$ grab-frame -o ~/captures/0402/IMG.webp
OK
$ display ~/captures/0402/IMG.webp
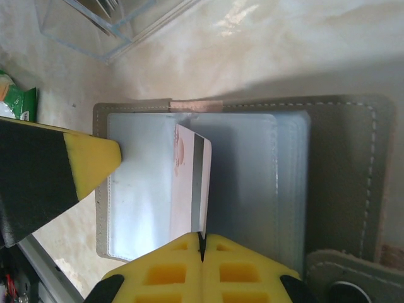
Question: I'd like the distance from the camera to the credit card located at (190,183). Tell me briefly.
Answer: 4.3 inches, roughly.

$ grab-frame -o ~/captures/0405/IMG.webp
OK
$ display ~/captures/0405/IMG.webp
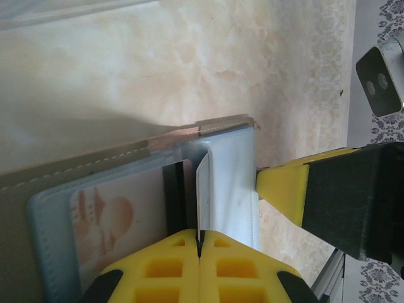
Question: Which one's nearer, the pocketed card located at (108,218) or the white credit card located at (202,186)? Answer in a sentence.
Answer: That would be the pocketed card.

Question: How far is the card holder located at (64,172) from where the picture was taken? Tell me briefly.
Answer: Depth: 3.1 inches.

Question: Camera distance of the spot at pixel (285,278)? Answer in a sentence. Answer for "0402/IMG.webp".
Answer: It's 2.4 inches away.

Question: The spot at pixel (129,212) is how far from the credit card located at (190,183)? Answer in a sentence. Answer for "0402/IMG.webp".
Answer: They're about 2.8 inches apart.

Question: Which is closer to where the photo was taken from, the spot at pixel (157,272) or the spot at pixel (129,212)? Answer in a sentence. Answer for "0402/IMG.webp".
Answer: The spot at pixel (157,272) is the nearer one.

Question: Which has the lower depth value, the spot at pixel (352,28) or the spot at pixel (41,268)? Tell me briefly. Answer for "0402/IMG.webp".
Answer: Closer: the spot at pixel (352,28)

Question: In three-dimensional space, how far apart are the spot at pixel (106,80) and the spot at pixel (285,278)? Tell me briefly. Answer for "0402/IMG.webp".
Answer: ~6.4 inches

